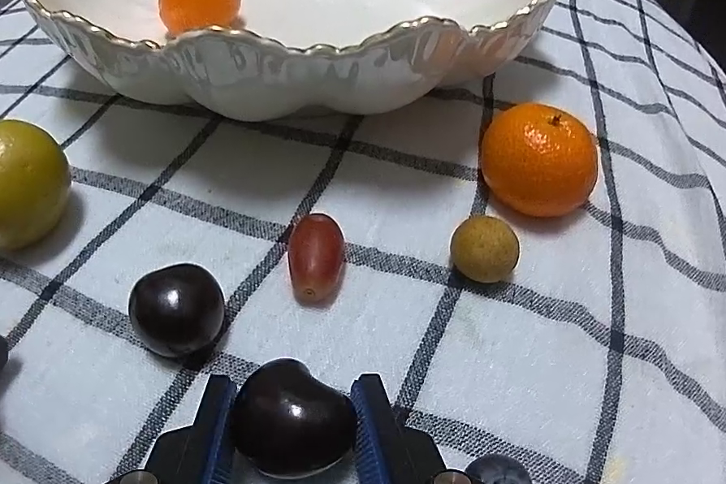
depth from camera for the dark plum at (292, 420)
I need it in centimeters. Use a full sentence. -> From where the picture was taken, the dark plum at (292, 420) is about 10.6 cm away.
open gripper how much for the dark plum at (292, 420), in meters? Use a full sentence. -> A grasp on the dark plum at (292, 420) requires a jaw opening of about 0.028 m.
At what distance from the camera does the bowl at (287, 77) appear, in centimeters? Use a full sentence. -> From the lens, the bowl at (287, 77) is about 15.4 cm away.
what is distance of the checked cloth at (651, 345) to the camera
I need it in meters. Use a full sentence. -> Seen from the camera, the checked cloth at (651, 345) lies at a depth of 0.135 m.
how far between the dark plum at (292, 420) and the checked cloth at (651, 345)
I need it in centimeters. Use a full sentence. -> A straight line from the dark plum at (292, 420) to the checked cloth at (651, 345) would be 12.4 cm long.
